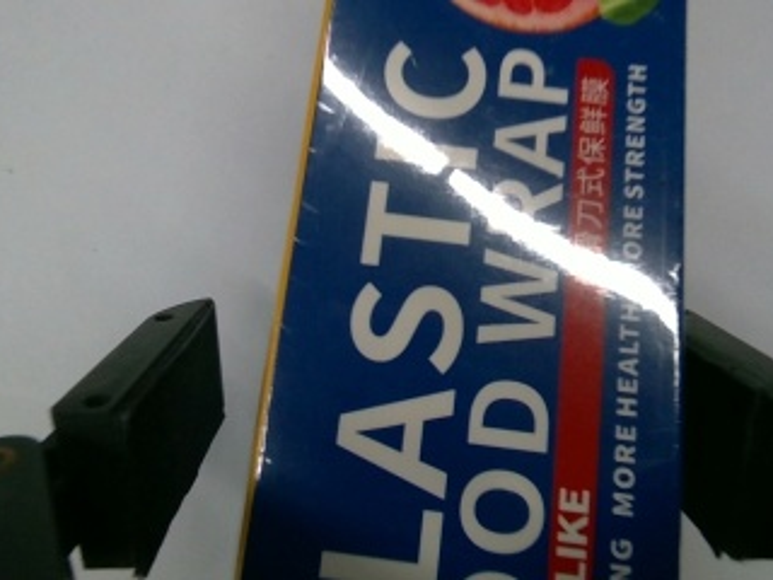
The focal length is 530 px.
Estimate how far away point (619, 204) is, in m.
0.069
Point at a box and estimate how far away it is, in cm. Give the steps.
Position in the image: (467, 453)
Edges: (284, 288), (680, 292)
Size in pixels = √((680 − 284)² + (292 − 288)²) = 396 px
Physical size ≈ 5.0 cm
Depth = focal length × physical size / size in pixels = 530 × 5.0 / 396 = 6.7 cm
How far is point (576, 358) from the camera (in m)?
0.066
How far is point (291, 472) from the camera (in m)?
0.064
